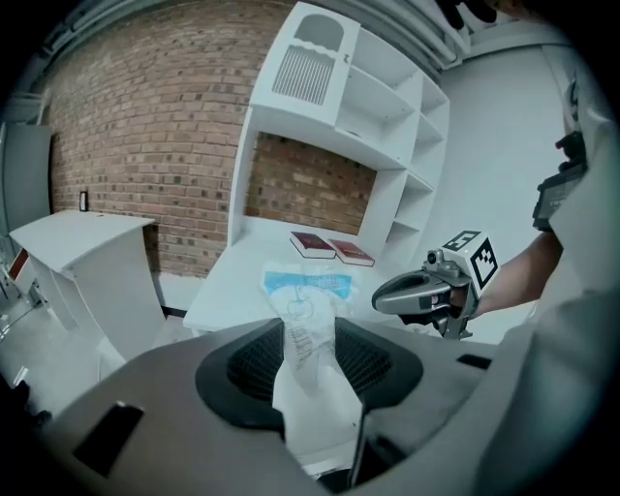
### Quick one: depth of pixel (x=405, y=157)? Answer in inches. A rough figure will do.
23 inches

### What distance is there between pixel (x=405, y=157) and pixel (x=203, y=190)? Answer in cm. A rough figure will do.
105 centimeters

